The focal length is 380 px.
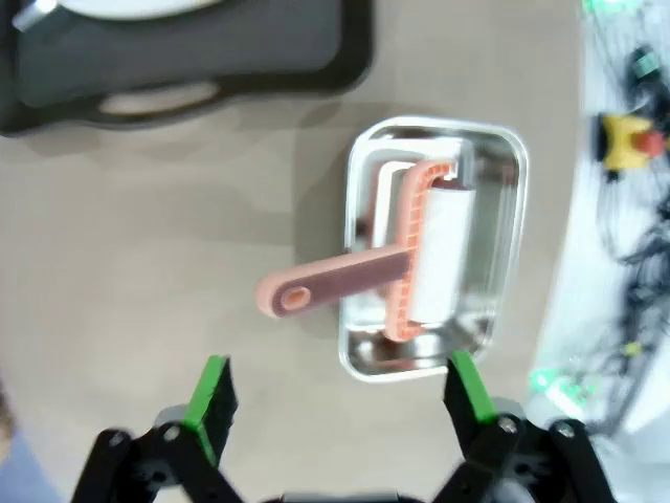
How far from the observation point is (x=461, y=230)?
259 millimetres

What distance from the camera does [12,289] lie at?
0.248m

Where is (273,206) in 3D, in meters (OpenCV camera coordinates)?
(-0.044, -0.037, 0.274)

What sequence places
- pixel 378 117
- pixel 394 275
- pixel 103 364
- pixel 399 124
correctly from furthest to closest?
pixel 103 364 > pixel 378 117 > pixel 394 275 > pixel 399 124

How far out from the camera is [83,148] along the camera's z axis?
0.755ft

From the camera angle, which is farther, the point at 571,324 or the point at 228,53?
the point at 571,324

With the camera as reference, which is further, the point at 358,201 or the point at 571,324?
the point at 571,324

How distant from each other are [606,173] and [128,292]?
0.662 m

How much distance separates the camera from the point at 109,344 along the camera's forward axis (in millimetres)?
284

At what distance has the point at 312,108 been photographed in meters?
0.254

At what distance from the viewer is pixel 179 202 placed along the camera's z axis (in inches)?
10.21

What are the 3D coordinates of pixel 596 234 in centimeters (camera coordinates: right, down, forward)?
(43.5, -3.9, 52.4)

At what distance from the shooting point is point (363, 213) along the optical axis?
0.281 meters

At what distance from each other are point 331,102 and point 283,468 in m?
0.361

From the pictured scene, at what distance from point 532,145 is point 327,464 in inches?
15.07

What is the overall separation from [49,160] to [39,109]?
0.042 m

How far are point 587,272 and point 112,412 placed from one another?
2.311ft

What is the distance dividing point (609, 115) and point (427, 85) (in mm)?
380

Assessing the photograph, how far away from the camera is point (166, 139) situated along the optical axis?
24.2 cm

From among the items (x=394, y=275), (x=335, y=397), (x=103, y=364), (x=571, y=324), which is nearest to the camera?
(x=394, y=275)

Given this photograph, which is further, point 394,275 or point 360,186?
point 360,186

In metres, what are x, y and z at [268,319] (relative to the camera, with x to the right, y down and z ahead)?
(-0.053, 0.050, 0.304)

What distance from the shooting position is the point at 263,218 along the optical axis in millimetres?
275
